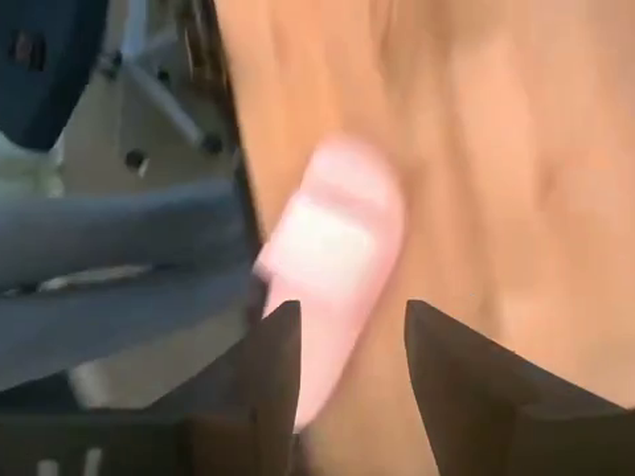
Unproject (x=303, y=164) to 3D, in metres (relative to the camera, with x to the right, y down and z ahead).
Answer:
(-0.013, -0.068, 0.396)

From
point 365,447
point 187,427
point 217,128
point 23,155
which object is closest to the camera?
point 187,427

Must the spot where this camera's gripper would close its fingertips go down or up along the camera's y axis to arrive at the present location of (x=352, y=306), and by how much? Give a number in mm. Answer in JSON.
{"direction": "down", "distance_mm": 32}

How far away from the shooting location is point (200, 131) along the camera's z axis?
1358 mm

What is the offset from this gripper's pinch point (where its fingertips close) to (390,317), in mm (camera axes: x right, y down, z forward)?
(53, 50, 258)

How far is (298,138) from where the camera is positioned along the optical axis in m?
0.397

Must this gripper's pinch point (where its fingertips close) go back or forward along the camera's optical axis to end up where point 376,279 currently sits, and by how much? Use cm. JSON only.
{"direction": "forward", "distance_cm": 21.7}

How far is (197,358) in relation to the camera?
1479 mm

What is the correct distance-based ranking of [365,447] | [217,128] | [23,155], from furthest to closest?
[23,155]
[217,128]
[365,447]

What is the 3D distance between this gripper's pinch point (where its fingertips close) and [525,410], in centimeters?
5.5

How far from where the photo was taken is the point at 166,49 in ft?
4.747

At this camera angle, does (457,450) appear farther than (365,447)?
No

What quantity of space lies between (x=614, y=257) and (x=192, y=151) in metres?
1.346

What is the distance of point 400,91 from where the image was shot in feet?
1.145

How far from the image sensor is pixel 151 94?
1.422m

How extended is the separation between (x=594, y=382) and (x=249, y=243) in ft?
1.017

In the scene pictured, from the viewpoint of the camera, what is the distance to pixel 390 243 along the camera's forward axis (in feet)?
1.069

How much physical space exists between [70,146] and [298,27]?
1720 millimetres

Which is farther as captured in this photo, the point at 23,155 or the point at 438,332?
the point at 23,155

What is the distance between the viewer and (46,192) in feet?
5.729

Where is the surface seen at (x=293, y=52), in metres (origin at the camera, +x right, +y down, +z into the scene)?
(-0.023, -0.172, 0.394)

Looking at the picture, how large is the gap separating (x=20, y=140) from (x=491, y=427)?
1.278 meters

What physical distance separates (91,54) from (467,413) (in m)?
1.185

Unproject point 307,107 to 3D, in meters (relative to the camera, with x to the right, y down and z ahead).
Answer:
(-0.009, -0.119, 0.390)

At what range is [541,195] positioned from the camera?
0.305 meters

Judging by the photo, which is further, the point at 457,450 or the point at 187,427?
the point at 457,450

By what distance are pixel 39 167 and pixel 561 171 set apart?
1898mm
